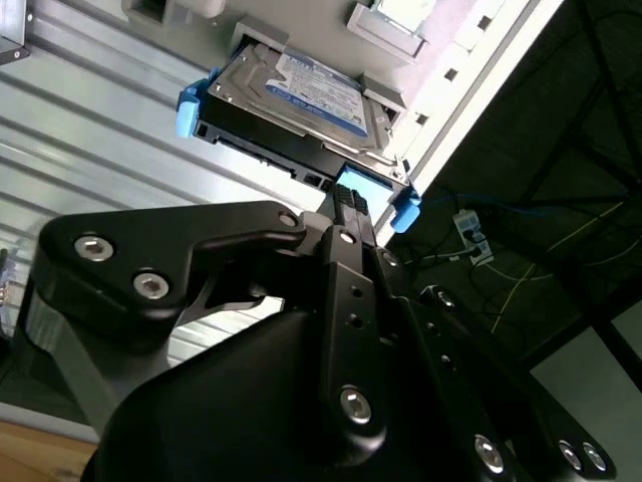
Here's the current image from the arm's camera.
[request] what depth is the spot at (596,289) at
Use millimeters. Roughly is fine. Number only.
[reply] 1443
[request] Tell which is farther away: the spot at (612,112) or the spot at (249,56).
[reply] spot at (612,112)
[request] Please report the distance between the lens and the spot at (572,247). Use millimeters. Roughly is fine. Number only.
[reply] 1352
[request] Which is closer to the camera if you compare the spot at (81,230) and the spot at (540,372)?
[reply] spot at (81,230)
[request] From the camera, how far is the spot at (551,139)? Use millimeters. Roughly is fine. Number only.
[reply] 1158
